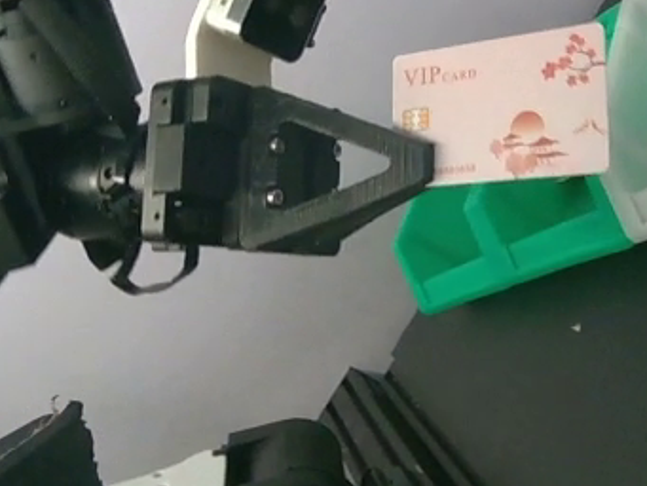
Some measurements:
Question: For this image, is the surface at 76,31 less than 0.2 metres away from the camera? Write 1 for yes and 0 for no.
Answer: 0

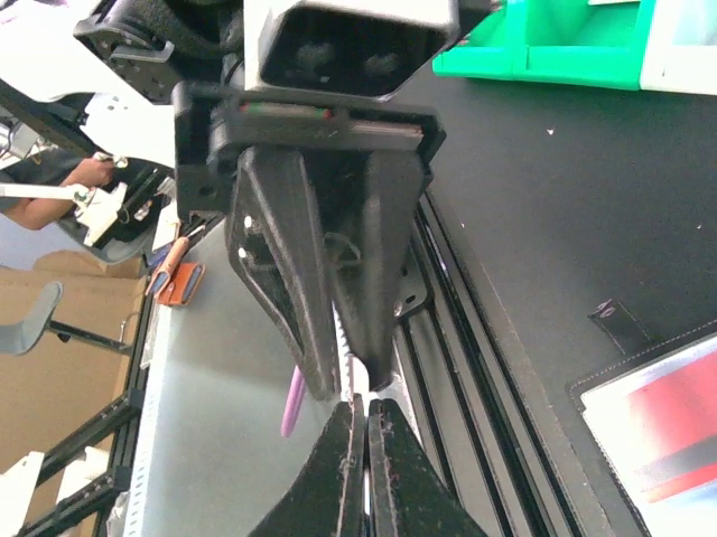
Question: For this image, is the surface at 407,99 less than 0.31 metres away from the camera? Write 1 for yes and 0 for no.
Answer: 0

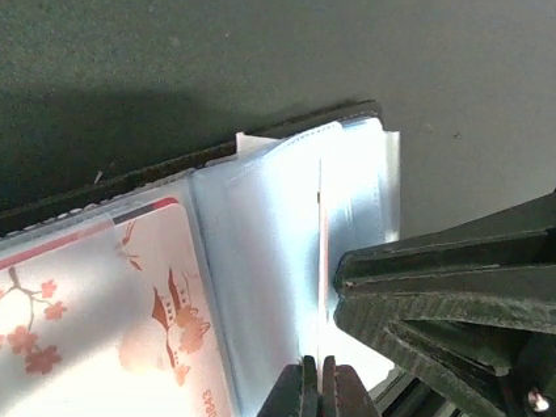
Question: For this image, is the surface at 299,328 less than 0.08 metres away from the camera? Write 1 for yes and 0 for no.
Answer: 0

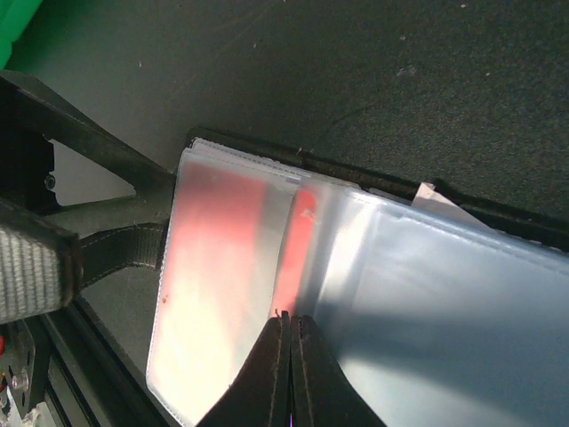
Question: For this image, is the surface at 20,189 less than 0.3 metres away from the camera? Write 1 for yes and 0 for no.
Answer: 1

